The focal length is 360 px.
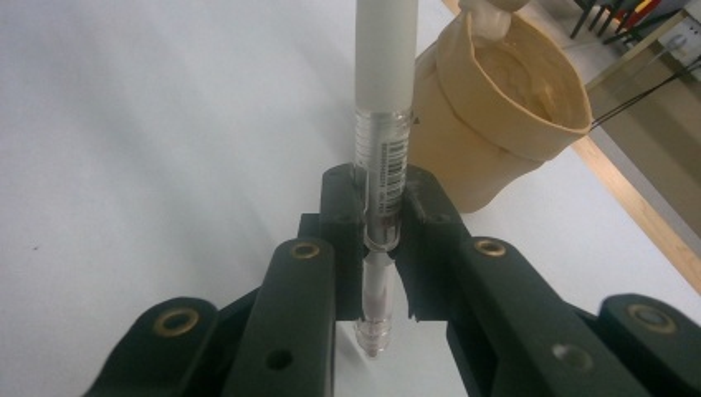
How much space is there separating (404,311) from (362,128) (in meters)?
0.097

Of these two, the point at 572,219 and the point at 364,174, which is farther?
the point at 572,219

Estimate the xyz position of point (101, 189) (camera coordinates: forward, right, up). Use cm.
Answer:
(12.7, -8.8, 0.4)

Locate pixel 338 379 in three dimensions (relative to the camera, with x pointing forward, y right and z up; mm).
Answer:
(126, -4, -63)

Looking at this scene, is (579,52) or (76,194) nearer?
(76,194)

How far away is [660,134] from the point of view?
107.6cm

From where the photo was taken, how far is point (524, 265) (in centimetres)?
6.8

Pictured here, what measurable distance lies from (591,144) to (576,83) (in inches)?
9.99

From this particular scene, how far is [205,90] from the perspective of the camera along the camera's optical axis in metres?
0.169

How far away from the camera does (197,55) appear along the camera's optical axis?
0.579ft

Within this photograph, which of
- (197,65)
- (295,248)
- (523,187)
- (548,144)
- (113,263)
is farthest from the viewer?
(523,187)

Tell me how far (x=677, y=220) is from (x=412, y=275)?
1.445m

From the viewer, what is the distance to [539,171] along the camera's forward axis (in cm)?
26.0

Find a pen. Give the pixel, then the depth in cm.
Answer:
(382, 116), 8.4 cm

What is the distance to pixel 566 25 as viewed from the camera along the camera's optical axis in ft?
7.757

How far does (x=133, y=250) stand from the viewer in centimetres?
12.2

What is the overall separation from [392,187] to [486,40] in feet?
0.328

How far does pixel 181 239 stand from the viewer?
13.1 cm
